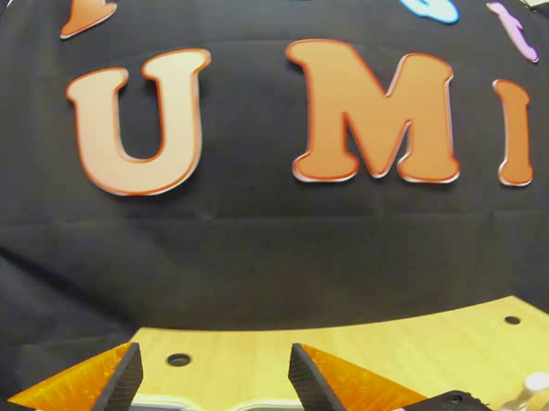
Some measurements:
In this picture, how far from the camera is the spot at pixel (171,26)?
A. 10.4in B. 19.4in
B. 19.4in
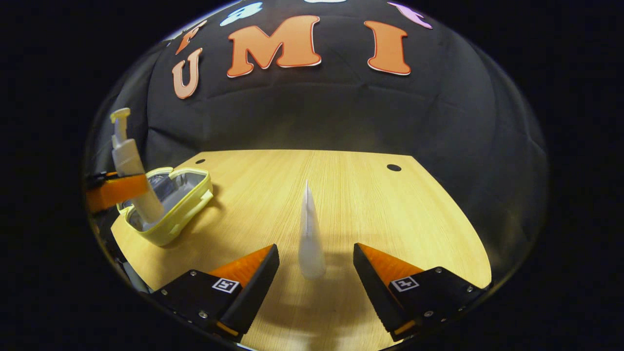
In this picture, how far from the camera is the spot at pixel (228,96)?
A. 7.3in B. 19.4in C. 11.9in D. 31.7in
B. 19.4in
